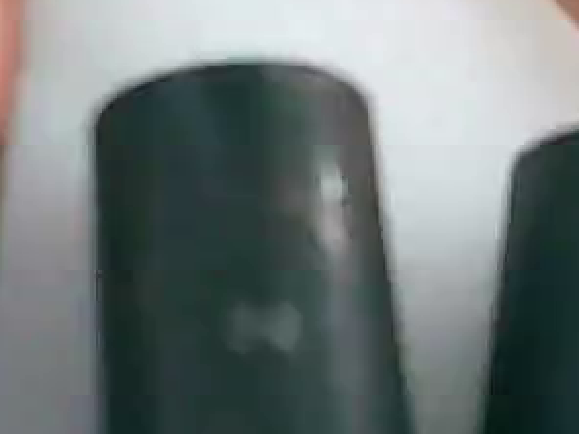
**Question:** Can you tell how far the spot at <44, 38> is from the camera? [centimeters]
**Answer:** 15.2 cm

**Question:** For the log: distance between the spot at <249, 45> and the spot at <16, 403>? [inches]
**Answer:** 3.2 in

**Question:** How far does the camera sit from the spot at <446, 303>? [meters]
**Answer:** 0.156 m

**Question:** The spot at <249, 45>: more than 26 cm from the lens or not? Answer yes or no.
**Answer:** no

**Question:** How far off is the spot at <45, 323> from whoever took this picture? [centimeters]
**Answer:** 16.7 cm

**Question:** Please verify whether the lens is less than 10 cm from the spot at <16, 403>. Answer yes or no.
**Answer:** no

